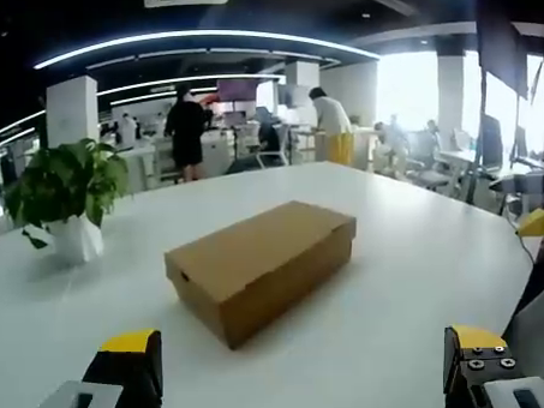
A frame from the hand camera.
Along the viewing axis, the spot at 166,83 lies beyond the spot at 241,106 by 1.96 m.
The spot at 392,127 sits 4.13 m from the camera.
The camera is separated from the spot at 426,315 by 0.31 m.
